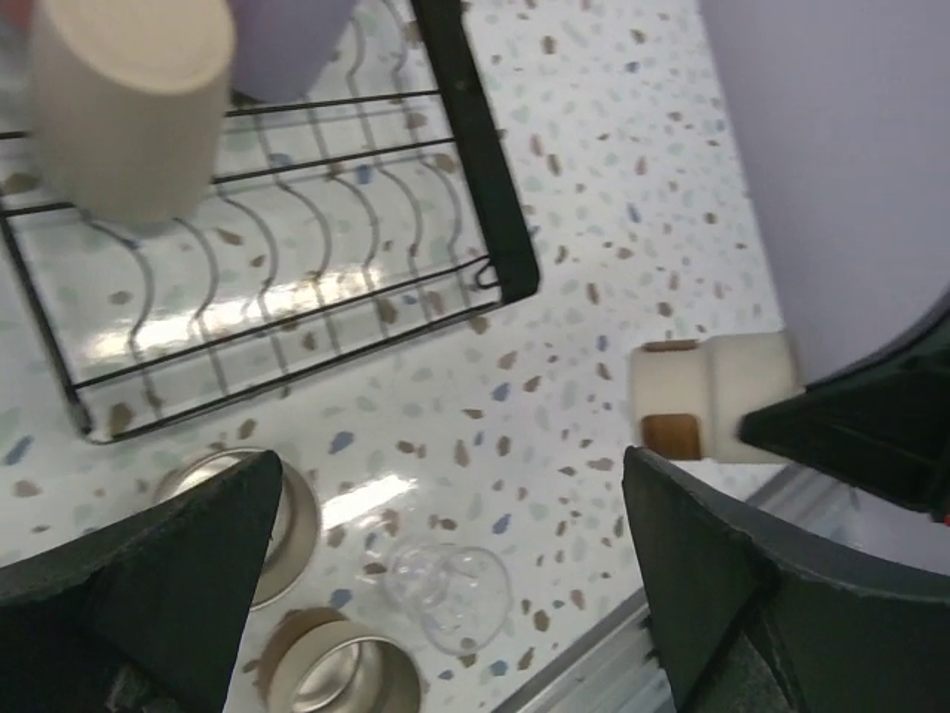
> left or right of the gripper, the rack located at (358,226)?
left
> hand lined up w/ the beige cup located at (129,73) to within 51 mm? Write 1 for yes and 0 for no.
0
> Along the direction of approach, how far does the rack located at (358,226) lie ahead of the tips?
259 mm
> how far in front of the tool tip is the beige cup located at (129,73), along the approach
127 mm
